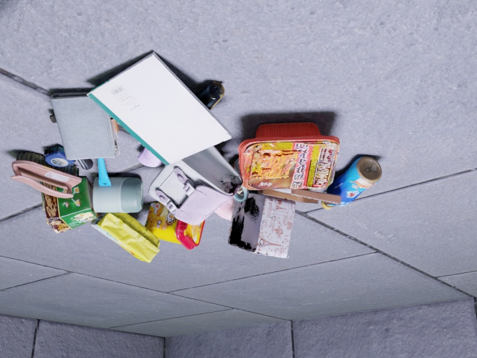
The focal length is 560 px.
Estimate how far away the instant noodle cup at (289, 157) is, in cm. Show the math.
Endpoints: (239, 155), (338, 155)
Actual size ≈ 19.2 cm
Size in pixels = 338 − 239 = 99 px
Depth = focal length × actual size / size in pixels = 560 × 19.2 / 99 = 108.6 cm
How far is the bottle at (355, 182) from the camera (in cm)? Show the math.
Endpoints: (324, 208), (376, 160)
Actual size ≈ 16.2 cm
Size in pixels = √((376 − 324)² + (208 − 160)²) = 71 px
Depth = focal length × actual size / size in pixels = 560 × 16.2 / 71 = 127.8 cm
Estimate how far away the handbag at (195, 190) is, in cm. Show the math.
Endpoints: (170, 212), (227, 161)
Actual size ≈ 15.9 cm
Size in pixels = √((227 − 170)² + (212 − 161)²) = 76 px
Depth = focal length × actual size / size in pixels = 560 × 15.9 / 76 = 117.2 cm
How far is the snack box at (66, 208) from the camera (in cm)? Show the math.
Endpoints: (46, 215), (91, 198)
Actual size ≈ 11.4 cm
Size in pixels = √((91 − 46)² + (215 − 198)²) = 48 px
Depth = focal length × actual size / size in pixels = 560 × 11.4 / 48 = 133.0 cm
